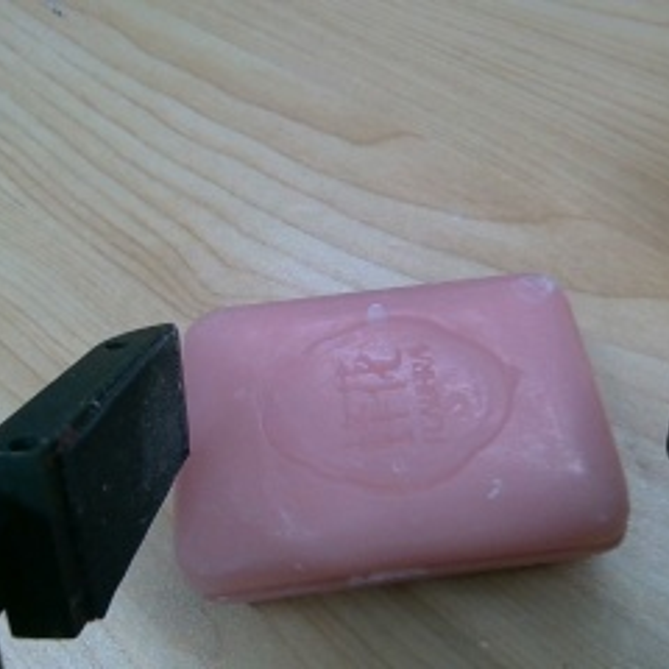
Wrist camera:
the pink soap bar at [405, 452], width
7.1 centimetres
